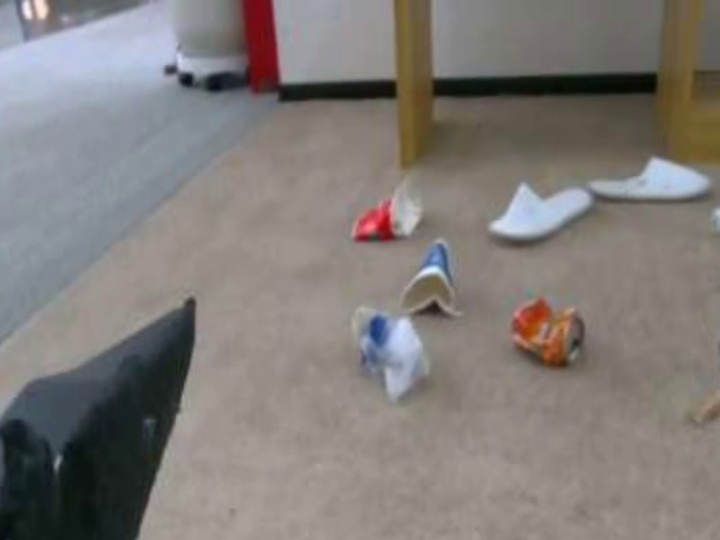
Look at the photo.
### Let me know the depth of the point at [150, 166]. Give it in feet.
About 6.2 feet

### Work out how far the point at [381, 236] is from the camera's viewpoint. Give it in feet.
About 4.4 feet

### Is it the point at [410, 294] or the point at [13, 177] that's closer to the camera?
The point at [410, 294]

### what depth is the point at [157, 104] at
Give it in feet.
About 8.1 feet

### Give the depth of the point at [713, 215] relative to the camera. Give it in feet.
About 3.9 feet

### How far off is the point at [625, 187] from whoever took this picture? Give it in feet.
About 4.6 feet

